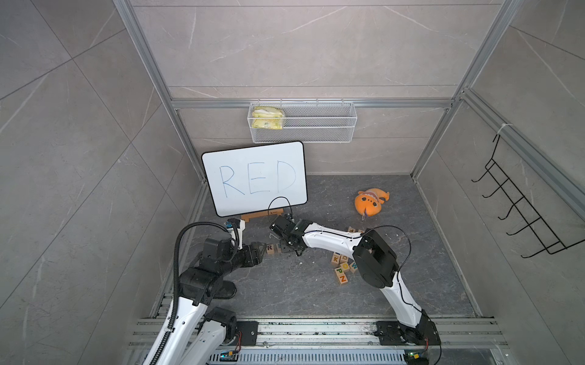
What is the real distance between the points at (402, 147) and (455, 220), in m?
0.42
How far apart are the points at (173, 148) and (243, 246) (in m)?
0.64
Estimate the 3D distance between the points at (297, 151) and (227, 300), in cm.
64.1
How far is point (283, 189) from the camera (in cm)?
99.6
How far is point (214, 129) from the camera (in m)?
1.05
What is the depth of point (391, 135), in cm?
107.9
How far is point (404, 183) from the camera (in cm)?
120.7
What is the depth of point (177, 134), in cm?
102.8
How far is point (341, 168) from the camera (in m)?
1.25
